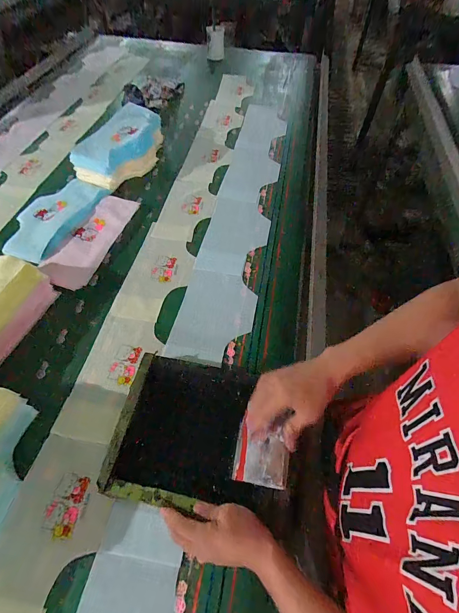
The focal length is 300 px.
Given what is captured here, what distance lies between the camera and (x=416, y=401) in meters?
0.303

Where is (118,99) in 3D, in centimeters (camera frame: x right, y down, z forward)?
(-43.2, -80.9, 118.2)

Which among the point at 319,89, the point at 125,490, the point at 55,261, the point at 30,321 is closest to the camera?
the point at 125,490

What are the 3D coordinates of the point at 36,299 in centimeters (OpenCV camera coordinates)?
(-40.9, -1.5, 63.9)

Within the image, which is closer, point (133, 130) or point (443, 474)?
point (443, 474)

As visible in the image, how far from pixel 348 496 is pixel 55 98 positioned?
1.674m

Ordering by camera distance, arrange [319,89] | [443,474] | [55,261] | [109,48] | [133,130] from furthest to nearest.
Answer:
1. [109,48]
2. [319,89]
3. [133,130]
4. [55,261]
5. [443,474]

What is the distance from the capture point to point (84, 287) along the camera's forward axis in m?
0.703

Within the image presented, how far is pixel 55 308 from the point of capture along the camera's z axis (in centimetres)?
66.4

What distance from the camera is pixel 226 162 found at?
997 mm

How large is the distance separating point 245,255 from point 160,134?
55.9 cm

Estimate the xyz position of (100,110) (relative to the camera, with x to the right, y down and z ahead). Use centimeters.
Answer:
(-55.6, -83.8, 129.8)

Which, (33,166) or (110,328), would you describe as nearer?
(110,328)

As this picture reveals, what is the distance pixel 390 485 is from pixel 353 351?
184 millimetres

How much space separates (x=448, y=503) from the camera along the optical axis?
23.6cm

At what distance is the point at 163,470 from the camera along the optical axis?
1.539 ft

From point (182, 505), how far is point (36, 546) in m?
0.223

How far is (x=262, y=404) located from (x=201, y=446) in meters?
0.128

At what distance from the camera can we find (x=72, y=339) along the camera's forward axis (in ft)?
2.102

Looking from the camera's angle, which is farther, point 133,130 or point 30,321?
point 133,130

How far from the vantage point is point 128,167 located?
0.932m

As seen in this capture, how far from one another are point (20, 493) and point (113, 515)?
0.515 feet

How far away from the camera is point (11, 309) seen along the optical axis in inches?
23.51
